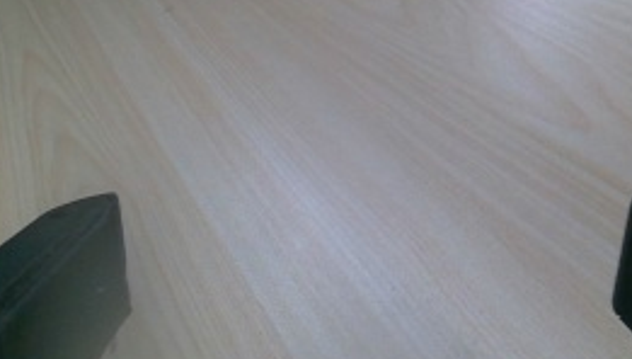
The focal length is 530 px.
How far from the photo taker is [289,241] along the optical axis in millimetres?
180

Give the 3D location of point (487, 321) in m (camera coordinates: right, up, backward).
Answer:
(0.049, -0.041, -0.150)

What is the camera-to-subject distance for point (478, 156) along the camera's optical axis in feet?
0.62

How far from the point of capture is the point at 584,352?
14.0 cm

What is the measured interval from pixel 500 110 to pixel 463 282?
7.5 cm

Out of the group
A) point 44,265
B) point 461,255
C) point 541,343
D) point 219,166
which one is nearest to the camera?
point 44,265

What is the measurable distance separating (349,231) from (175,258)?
62 millimetres

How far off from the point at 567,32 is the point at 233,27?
0.510ft

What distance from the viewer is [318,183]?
0.19 meters

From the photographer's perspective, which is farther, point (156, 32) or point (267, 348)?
point (156, 32)

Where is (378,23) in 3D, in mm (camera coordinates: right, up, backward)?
(30, 73, -247)

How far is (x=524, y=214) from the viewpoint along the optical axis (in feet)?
0.56

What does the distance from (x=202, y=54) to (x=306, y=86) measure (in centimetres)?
6.2

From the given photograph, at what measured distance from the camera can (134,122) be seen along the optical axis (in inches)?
9.21

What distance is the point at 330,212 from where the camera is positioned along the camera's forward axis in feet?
0.60

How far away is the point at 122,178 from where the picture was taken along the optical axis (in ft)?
0.70

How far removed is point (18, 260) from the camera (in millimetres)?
71

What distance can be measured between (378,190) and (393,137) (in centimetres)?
2.6

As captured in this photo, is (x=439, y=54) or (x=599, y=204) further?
(x=439, y=54)

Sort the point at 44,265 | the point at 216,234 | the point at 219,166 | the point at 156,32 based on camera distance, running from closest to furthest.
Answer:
the point at 44,265
the point at 216,234
the point at 219,166
the point at 156,32

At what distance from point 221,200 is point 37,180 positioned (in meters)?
0.09

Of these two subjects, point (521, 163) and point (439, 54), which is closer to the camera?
point (521, 163)

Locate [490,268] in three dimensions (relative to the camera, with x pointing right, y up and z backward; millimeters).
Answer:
(53, -27, -160)
